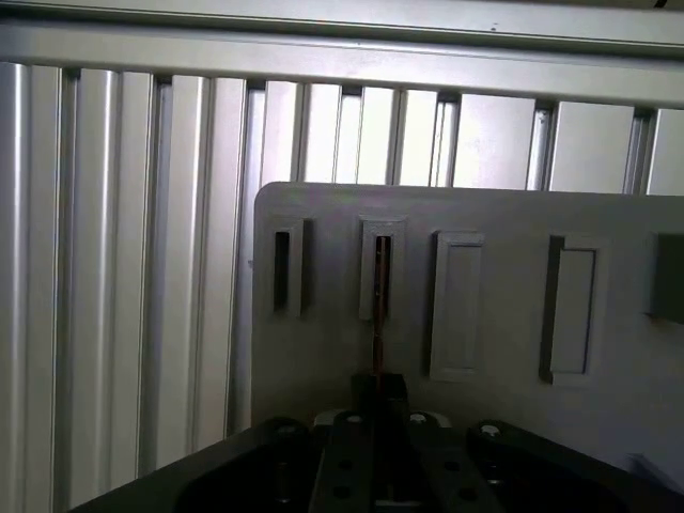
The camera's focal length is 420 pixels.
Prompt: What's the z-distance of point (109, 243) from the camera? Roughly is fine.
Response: 18 cm

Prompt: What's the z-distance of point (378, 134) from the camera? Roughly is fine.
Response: 17 cm

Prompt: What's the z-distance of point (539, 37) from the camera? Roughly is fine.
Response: 17 cm

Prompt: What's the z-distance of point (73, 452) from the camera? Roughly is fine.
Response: 19 cm

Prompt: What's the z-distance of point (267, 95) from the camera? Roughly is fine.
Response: 17 cm

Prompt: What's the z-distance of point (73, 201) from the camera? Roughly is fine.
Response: 18 cm

